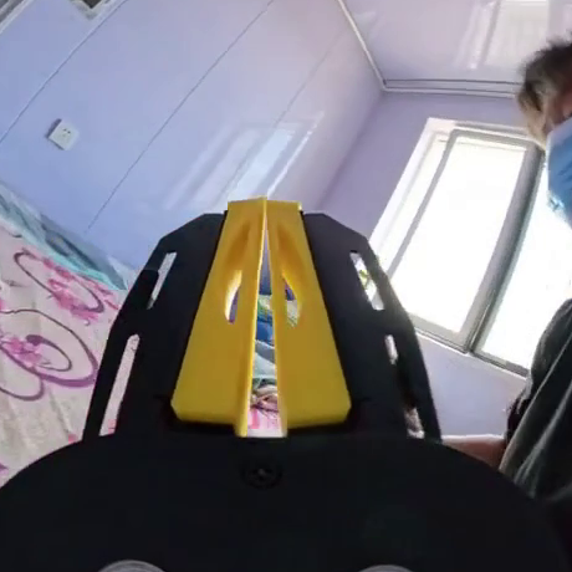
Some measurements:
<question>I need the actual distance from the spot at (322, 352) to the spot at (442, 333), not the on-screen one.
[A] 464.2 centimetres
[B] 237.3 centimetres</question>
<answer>[B]</answer>
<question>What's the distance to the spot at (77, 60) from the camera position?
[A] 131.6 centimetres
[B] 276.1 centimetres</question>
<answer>[A]</answer>
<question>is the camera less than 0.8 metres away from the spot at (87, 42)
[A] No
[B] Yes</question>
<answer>[A]</answer>
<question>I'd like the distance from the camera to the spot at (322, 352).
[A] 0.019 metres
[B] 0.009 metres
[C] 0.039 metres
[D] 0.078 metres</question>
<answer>[D]</answer>
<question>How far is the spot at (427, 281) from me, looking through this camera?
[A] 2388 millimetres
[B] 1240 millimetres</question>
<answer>[A]</answer>
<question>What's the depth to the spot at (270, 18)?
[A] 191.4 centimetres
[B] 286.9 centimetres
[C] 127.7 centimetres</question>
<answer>[A]</answer>
